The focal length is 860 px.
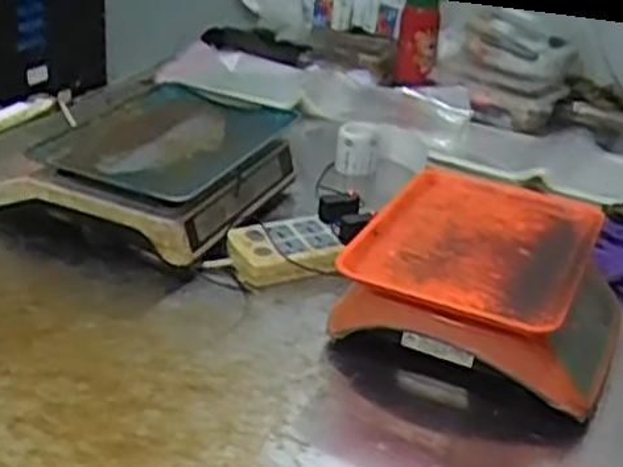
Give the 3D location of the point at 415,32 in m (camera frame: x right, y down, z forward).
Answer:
(0.206, -0.401, 1.701)

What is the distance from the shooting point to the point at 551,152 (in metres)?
1.39

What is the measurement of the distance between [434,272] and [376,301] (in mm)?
72

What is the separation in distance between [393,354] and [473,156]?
0.59m

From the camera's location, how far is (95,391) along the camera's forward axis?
2.860 feet

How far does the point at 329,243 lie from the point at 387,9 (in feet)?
2.69

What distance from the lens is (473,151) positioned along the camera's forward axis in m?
1.43

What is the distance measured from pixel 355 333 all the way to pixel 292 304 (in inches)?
5.13

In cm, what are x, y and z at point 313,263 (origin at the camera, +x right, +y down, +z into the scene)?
(0.3, 3.7, 106.4)

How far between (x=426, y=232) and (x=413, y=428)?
8.35 inches

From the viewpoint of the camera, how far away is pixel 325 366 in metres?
0.92

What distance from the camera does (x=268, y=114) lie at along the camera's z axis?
128.5cm

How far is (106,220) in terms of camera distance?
1062mm

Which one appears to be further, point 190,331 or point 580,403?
point 190,331

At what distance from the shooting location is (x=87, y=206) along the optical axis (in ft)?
3.50

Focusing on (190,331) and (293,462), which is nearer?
(293,462)

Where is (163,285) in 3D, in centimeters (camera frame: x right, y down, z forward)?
(-18.0, 6.3, 105.1)

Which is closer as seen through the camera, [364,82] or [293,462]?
[293,462]

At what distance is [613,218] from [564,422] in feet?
1.31

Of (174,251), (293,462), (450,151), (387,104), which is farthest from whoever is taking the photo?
(387,104)

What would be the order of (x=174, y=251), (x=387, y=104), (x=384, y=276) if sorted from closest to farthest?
(x=384, y=276)
(x=174, y=251)
(x=387, y=104)

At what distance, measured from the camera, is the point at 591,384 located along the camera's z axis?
88.0 cm

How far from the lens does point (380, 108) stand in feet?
5.71
